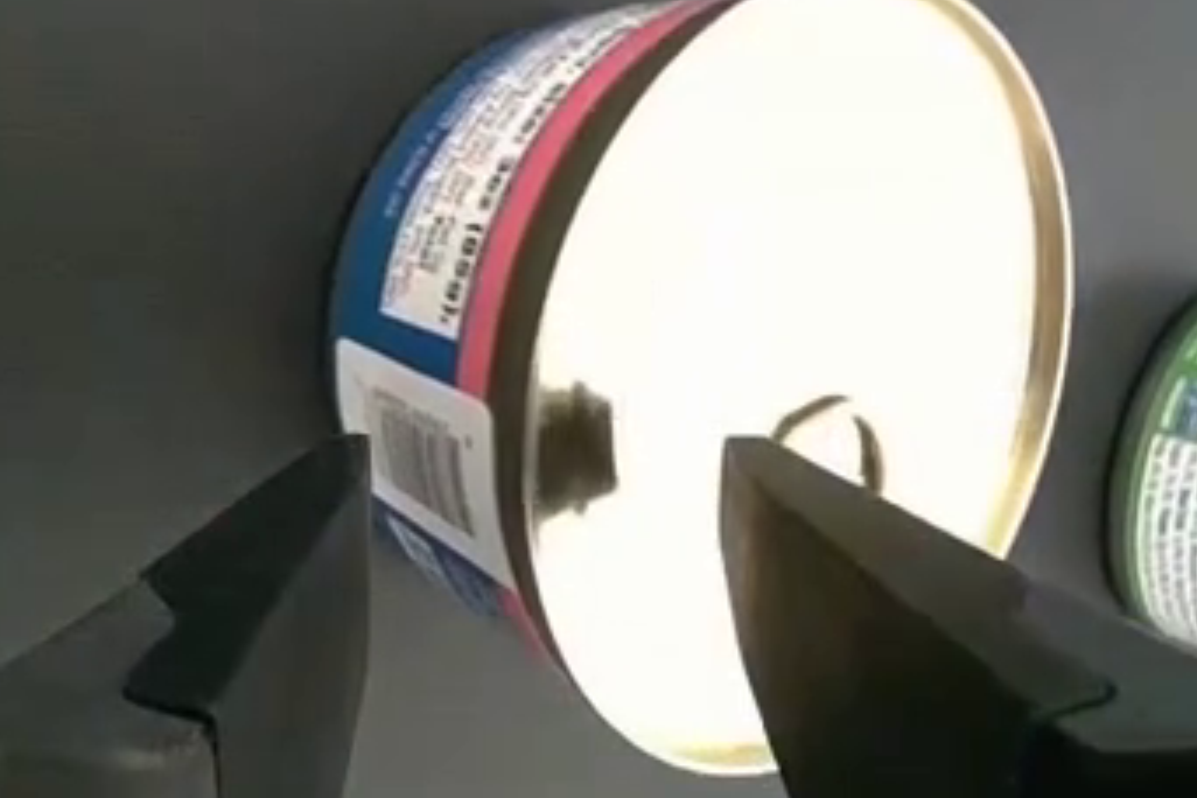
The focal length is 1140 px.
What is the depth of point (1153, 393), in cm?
24.2
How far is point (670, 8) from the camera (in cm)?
11.6
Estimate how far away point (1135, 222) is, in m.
0.24
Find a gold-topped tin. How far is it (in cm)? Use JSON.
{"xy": [761, 365], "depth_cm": 11.7}
